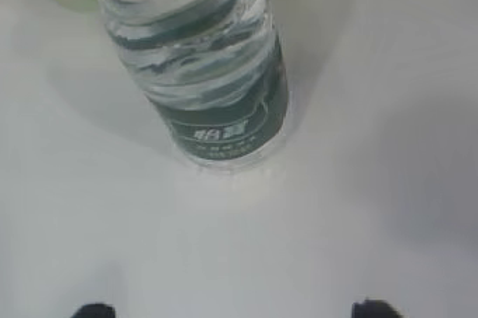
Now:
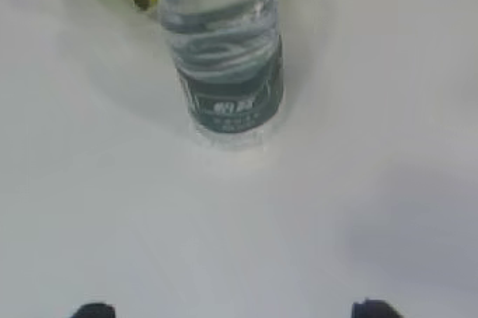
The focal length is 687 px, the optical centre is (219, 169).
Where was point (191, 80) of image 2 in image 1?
[160, 106]
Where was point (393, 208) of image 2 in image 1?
[436, 245]
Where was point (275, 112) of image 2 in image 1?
[278, 129]
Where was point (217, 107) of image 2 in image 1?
[198, 134]
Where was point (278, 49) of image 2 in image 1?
[275, 55]
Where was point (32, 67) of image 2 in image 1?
out of view
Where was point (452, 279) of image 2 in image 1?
out of view
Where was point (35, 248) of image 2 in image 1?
out of view
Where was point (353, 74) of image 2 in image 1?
[380, 67]
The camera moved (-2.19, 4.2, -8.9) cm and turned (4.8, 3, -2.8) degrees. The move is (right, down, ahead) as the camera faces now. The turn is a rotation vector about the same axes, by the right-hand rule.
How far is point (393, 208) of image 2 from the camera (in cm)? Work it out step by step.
In image 1: (436, 245)
Lens distortion: small
Without the rotation = (436, 245) rotated by (-4.8, -3, 2.8) degrees = (394, 312)
Disparity in y = 312 - 208 = 104 px
Pixels from centre = 312 - 169 = 143 px
Depth = (focal length * move down - pixels from centre * move ahead) / disparity = (687 * 4.2 - 143 * (-8.9)) / 104 = (2885.4 - (-1272.7)) / 104 = 4158.1 / 104 = 40.0 cm
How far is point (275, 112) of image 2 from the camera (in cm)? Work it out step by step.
In image 1: (278, 129)
Lens distortion: small
Without the rotation = (278, 129) rotated by (-4.8, -3, 2.8) degrees = (242, 189)
Disparity in y = 189 - 112 = 77 px
Pixels from centre = 189 - 169 = 20 px
Depth = (focal length * move down - pixels from centre * move ahead) / disparity = (687 * 4.2 - 20 * (-8.9)) / 77 = (2885.4 - (-178)) / 77 = 3063.4 / 77 = 39.8 cm
